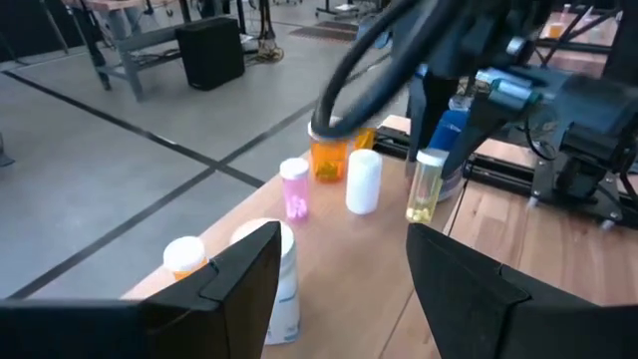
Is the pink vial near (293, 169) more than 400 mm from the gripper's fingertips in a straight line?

No.

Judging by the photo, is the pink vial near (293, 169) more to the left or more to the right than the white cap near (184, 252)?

right

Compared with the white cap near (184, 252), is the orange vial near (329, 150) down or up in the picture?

up

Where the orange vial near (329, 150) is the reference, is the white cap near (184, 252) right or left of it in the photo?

left

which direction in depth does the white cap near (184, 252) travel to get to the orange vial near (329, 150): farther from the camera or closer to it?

farther

